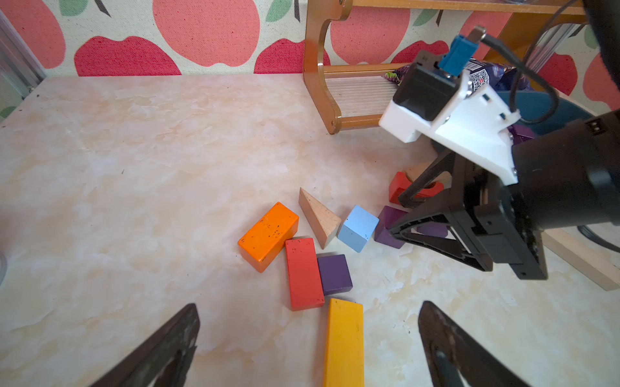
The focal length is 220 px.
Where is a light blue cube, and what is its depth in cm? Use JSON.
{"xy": [357, 228], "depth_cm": 22.2}
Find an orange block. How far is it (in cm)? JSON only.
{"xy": [268, 234], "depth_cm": 20.9}
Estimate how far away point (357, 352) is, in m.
0.171
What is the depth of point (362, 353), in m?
0.171
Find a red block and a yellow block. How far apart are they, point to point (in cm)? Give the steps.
Red block: pixel (304, 272), depth ~ 20.4 cm
Yellow block: pixel (344, 342), depth ~ 17.4 cm
Difference across the image ~ 5.2 cm
Depth difference = 20.4 - 17.4 = 3.0 cm
Total distance = sqrt(difference across the image**2 + depth difference**2) = sqrt(5.2**2 + 3.0**2) = 6.0 cm
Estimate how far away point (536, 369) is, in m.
0.188
